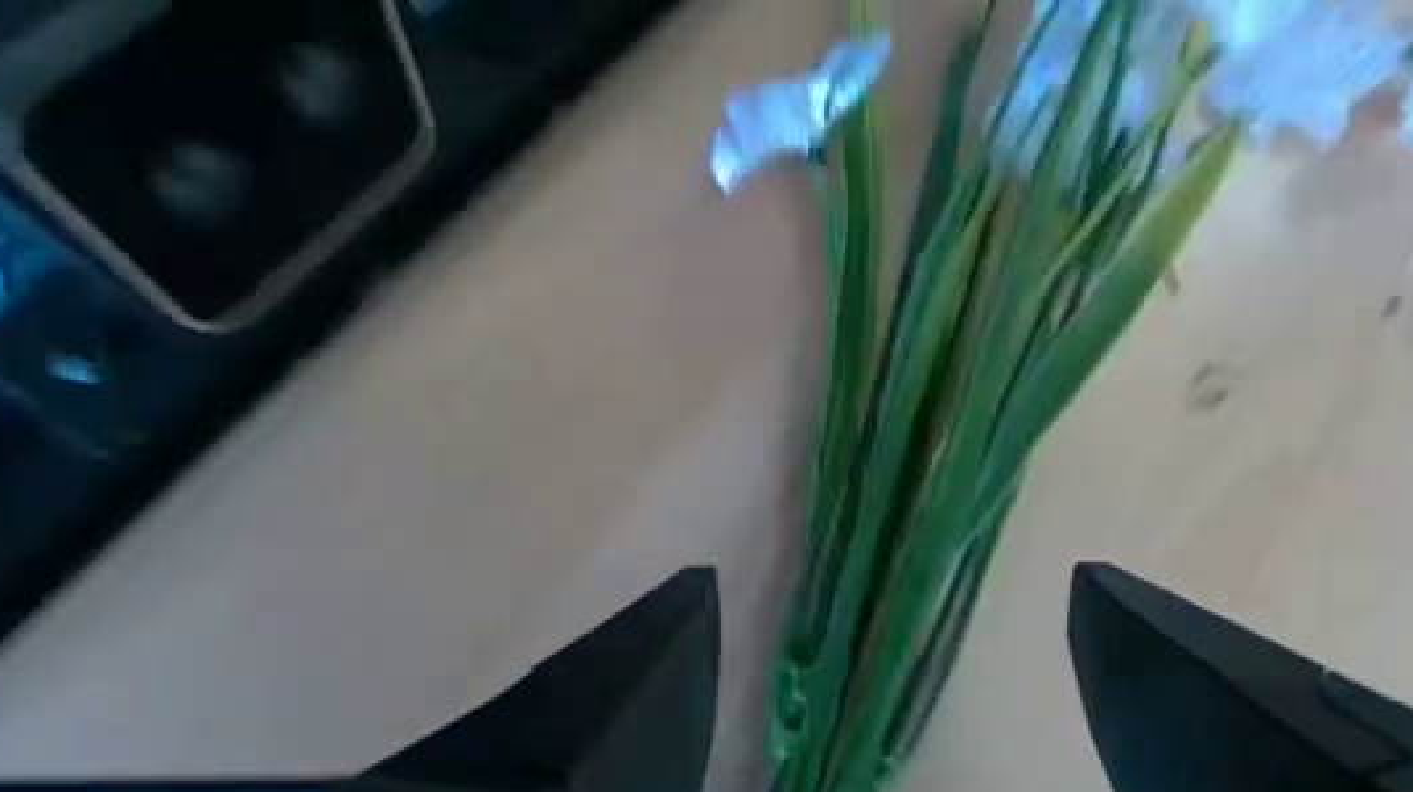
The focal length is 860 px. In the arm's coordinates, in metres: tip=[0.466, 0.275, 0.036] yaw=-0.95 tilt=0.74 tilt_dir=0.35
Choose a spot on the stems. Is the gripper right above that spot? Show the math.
Stems: pixel (886, 571)
Going straight down, the gripper lands at: (837, 639)
Gap right in the picture ≈ 0.008 m
Gap up in the picture ≈ 0.011 m
Picture right, in the arm's axes = (cos(yaw), sin(yaw)) = (cos(-0.95), sin(-0.95)) = (0.582, -0.813)
Picture up, in the arm's axes = (-sin(yaw), cos(yaw)) = (0.813, 0.582)
Move = gap right * picture right + gap up * picture up = 0.008 * (0.582, -0.813) + 0.011 * (0.813, 0.582) = (0.014, 0.000) m
New position = tip + move = (0.466, 0.275) + (0.014, 0.000) = (0.480, 0.275) m
Length of the move = sqrt(0.014^2 + 0.000^2) = 0.014 m
Lined up (within 0.02 m)? 0.014 < 0.02, so yes
